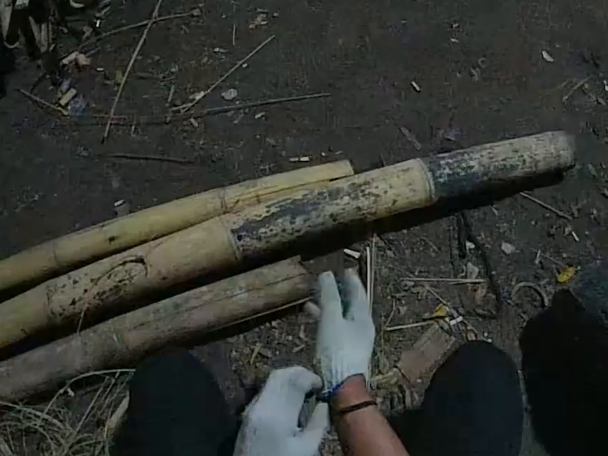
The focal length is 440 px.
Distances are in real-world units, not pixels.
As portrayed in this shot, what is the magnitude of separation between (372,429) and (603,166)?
0.895 metres

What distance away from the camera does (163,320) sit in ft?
2.500

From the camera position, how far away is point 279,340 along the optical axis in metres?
0.830

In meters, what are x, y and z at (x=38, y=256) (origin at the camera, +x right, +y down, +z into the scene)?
(-0.530, 0.034, 0.768)

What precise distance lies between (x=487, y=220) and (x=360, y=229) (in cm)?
28.3

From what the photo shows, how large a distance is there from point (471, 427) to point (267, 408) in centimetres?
67.4

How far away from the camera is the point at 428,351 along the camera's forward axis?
2.608 feet

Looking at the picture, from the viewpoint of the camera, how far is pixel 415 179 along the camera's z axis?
80.2 centimetres

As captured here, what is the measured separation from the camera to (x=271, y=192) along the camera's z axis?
0.844 metres

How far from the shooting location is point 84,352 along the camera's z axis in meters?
0.739

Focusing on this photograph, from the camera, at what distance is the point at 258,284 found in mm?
782

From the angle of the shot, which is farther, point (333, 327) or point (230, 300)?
point (230, 300)

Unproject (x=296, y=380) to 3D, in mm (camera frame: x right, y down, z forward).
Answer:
(-9, 164, 458)

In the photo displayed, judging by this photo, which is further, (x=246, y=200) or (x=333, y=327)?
(x=246, y=200)

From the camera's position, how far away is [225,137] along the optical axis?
0.983 m

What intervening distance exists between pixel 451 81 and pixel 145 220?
0.752 metres

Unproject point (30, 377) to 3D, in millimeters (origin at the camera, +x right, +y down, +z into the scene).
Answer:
(-554, 271, 724)

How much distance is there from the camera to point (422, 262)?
0.866m

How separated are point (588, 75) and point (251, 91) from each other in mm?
894

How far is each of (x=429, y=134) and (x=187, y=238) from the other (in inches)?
22.07
